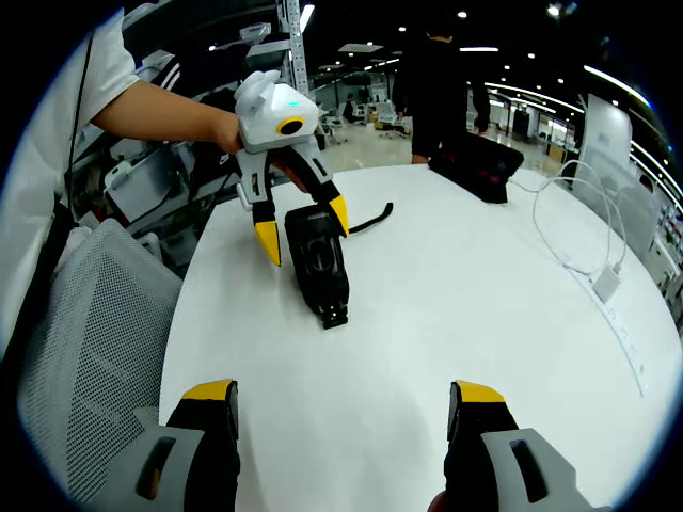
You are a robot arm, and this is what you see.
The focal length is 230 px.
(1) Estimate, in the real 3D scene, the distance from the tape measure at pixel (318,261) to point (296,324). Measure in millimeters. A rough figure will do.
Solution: 70 mm.
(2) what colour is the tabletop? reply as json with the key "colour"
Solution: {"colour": "white"}
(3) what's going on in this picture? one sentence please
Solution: someone is using a hand-held gripper on a black object on a white table in an office-like space, with another gripper's jaws at the bottom of the view.
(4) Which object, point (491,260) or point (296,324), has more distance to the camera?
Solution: Point (491,260).
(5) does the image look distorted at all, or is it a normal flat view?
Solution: it's distorted like a fisheye shot, with curved edges and dark corners.
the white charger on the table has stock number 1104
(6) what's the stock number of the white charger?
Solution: its stock number is 1104.
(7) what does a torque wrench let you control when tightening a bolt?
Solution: how much torque is applied
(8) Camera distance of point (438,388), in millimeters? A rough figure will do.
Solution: 156 mm.
